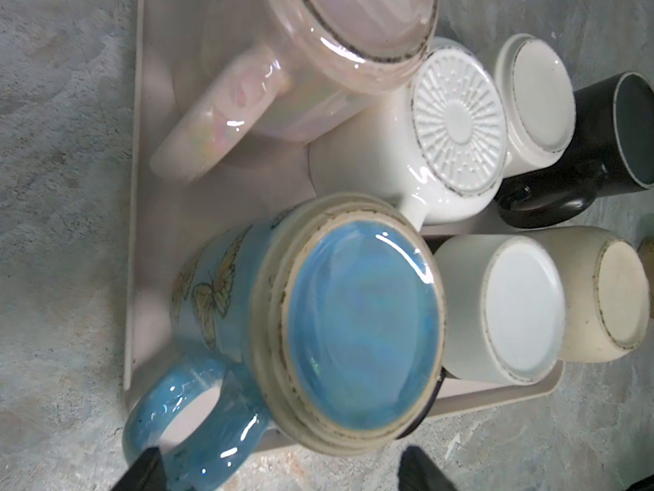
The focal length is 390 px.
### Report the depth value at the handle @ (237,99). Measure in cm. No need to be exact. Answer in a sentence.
The handle @ (237,99) has a depth from the camera of 13 cm.

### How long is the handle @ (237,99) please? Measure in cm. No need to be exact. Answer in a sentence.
The actual length of the handle @ (237,99) is close to 6 cm.

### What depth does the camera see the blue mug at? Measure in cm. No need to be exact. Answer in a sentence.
The range from the camera to the blue mug is 11 cm.

